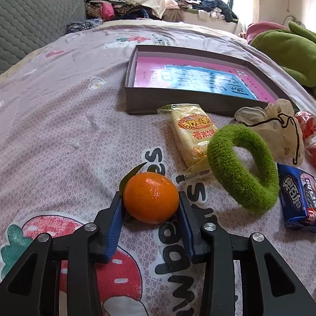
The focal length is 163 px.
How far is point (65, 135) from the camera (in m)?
0.156
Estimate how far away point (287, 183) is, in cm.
10.6
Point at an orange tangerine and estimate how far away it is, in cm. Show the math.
Location: (151, 197)
Endpoints: (122, 192), (179, 203)
Size in the image = sqrt((179 - 122)^2 + (203 - 192)^2) = 58 px
Real size: about 3.7 cm
Depth = focal length * real size / size in the image = 163 * 3.7 / 58 = 10.4 cm
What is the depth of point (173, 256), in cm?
8.9
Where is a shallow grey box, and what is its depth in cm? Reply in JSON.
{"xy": [197, 99], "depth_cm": 18.7}
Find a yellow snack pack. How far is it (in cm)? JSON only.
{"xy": [193, 134], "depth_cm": 13.9}
